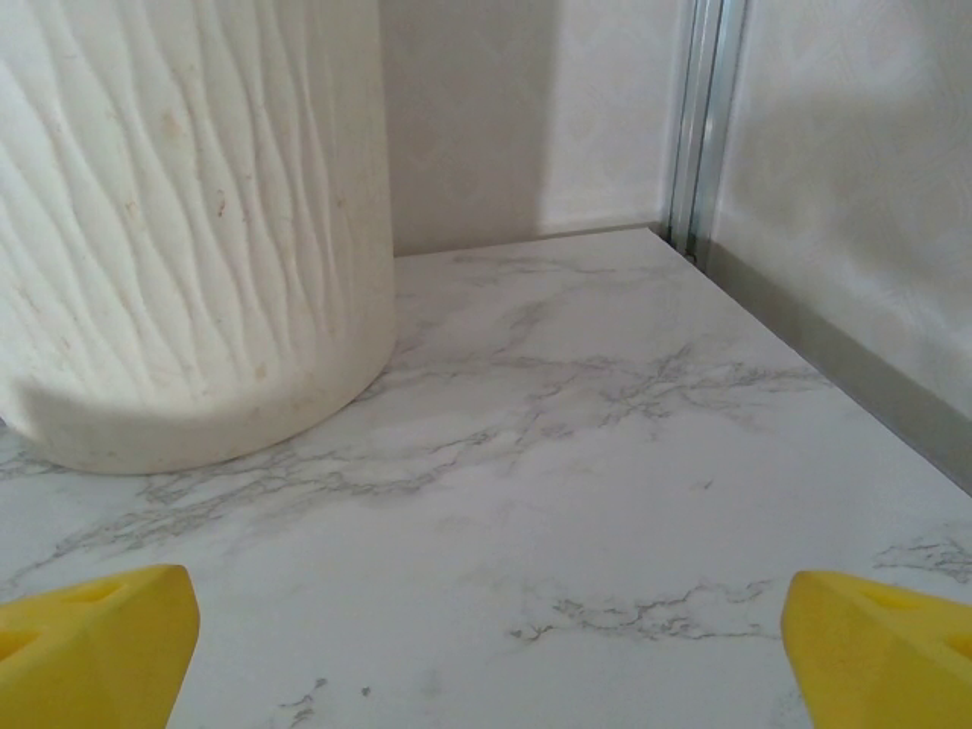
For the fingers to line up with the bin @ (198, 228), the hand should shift 4.3 in left.
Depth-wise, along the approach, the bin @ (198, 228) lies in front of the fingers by 6.0 in.
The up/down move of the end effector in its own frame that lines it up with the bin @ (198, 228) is 1.1 in up.
